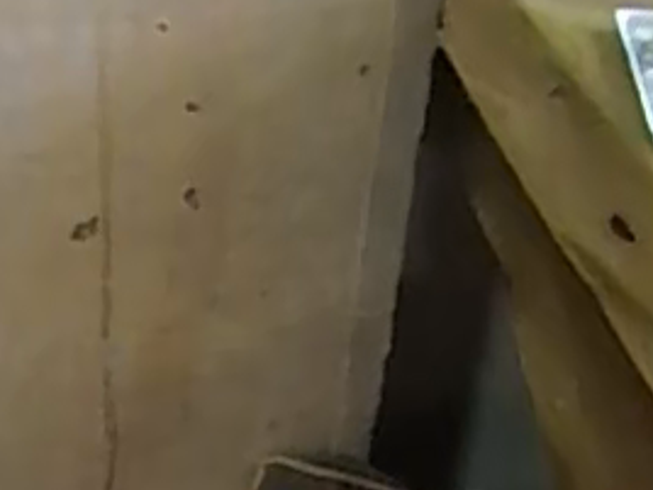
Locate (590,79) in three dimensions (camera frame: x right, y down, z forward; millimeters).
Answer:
(109, -69, 572)

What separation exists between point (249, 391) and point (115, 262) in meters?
0.127

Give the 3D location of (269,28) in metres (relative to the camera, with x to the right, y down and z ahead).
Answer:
(-0.027, -0.103, 0.647)

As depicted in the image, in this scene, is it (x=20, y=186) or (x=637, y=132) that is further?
(x=20, y=186)

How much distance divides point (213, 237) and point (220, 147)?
5.2cm

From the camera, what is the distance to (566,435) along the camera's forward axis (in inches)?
24.79

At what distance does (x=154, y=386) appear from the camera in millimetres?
735

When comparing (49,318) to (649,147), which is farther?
(49,318)

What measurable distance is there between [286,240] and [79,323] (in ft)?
0.373

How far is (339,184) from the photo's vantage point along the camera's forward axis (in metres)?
0.705

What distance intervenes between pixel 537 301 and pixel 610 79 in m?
0.145

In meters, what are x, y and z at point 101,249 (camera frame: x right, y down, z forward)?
(-0.110, 0.002, 0.665)

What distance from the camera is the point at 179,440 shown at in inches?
29.95

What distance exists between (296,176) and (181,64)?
0.091 m

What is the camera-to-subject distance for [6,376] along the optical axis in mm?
690

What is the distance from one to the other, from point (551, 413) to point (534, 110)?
15.0 cm

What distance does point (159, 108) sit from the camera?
2.096 ft

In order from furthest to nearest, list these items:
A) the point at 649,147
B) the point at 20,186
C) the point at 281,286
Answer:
the point at 281,286 → the point at 20,186 → the point at 649,147

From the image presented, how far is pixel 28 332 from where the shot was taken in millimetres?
676

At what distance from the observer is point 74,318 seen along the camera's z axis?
68.2cm

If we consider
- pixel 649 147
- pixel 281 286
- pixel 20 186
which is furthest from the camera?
pixel 281 286

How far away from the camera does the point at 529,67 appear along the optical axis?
606 millimetres
